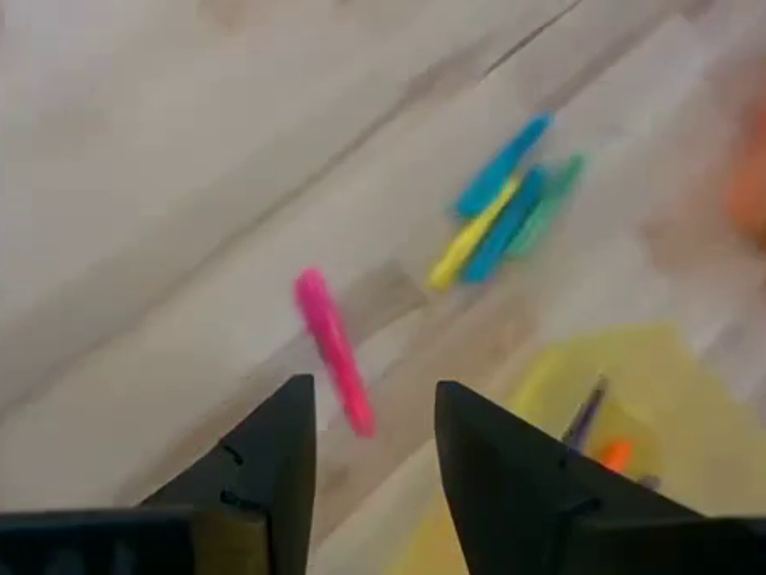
Relative to the fingertips, the closer of the blue marker at pixel (489, 179) and the yellow marker at pixel (445, 271) is the yellow marker.
The straight-line distance between the gripper tips and the neon pink marker at pixel (318, 308) is 16.4 cm.
Lining up the fingers on the green marker at pixel (565, 177) means moving them 12.7 cm right and 1.9 cm up.
The approach-axis offset between the TCP and the green marker at pixel (565, 177) is 23.3 cm.
